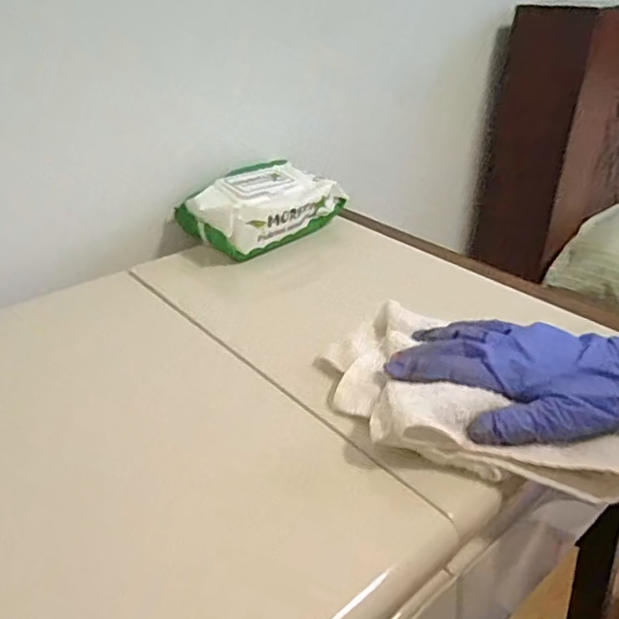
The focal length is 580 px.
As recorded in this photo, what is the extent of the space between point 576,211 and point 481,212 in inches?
8.25

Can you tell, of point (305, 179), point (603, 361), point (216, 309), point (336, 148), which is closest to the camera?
point (603, 361)

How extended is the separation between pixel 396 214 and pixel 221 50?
1.769 ft

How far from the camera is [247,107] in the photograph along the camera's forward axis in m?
1.228

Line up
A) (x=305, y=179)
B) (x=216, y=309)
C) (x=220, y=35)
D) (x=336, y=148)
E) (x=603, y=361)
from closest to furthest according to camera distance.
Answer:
(x=603, y=361), (x=216, y=309), (x=305, y=179), (x=220, y=35), (x=336, y=148)

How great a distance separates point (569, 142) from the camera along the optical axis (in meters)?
1.175

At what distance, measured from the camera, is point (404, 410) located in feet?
1.229

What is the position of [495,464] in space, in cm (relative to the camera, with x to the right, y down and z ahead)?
(11.8, 9.9, 36.8)

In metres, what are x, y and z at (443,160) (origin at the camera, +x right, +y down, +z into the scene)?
(0.293, -0.326, 1.265)

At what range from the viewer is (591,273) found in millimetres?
1034

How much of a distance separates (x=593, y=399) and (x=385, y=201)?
1.060m

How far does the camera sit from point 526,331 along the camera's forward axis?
433 millimetres

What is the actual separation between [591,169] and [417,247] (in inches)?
29.15

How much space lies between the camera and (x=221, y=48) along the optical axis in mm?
1166

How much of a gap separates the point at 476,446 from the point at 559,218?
1.124 m

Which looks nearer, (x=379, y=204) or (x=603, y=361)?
(x=603, y=361)

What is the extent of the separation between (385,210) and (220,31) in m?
0.542

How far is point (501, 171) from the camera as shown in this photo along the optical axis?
4.138 feet

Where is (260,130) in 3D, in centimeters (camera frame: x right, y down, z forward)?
(-10.8, -39.2, 126.8)

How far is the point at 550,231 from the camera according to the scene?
1.373 m

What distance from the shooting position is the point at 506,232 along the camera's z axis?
1.380m

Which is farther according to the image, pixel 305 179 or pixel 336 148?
pixel 336 148

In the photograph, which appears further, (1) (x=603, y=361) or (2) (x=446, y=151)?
(2) (x=446, y=151)
